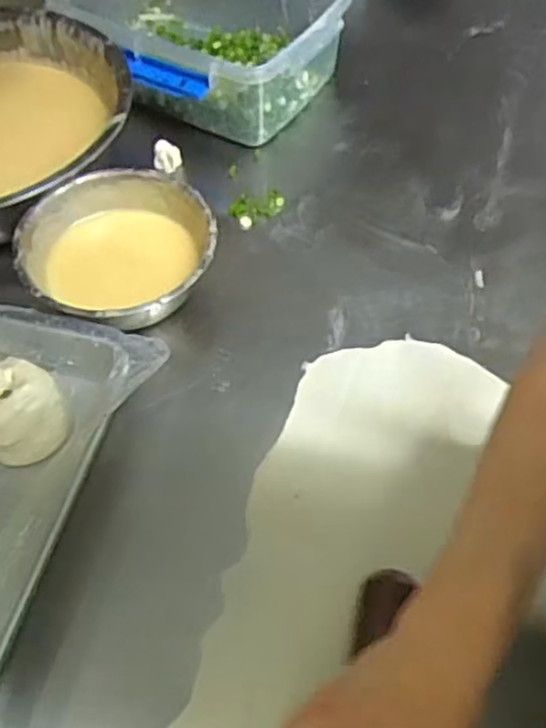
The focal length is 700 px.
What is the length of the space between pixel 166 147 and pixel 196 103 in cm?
5.5

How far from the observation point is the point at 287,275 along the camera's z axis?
66.5 centimetres

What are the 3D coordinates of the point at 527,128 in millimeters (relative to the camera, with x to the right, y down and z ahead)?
(277, -256, 782)

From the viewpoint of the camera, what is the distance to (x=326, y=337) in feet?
2.008

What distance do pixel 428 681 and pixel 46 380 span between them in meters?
0.345

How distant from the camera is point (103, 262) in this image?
0.623m

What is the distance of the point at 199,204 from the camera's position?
619 mm

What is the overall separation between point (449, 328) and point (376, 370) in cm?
8.6

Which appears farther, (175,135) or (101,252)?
(175,135)

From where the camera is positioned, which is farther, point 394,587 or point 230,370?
point 230,370

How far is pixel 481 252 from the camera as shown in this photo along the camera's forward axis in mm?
670

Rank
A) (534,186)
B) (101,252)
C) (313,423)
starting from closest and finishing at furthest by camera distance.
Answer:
(313,423)
(101,252)
(534,186)

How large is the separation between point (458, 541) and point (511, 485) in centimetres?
4.1

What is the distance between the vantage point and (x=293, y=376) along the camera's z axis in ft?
1.951

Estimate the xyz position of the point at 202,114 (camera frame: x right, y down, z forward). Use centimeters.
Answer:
(-7.5, -26.3, 75.0)

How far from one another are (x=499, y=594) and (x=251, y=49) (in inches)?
27.13

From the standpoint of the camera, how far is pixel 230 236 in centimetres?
68.9

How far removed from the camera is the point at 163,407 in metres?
0.567

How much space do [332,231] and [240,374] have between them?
19.3 centimetres

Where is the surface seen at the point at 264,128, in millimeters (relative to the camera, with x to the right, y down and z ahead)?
(-9, -249, 751)

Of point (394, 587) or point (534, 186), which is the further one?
point (534, 186)

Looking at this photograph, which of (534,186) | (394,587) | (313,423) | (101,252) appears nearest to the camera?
(394,587)

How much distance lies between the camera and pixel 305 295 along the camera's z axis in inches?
25.58
